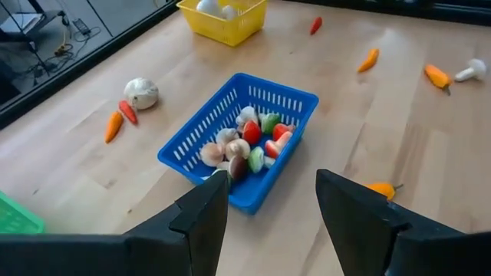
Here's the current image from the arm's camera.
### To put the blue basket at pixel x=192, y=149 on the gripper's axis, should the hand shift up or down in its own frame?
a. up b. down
b. down

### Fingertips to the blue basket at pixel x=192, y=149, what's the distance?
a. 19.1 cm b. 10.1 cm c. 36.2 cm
a. 19.1 cm

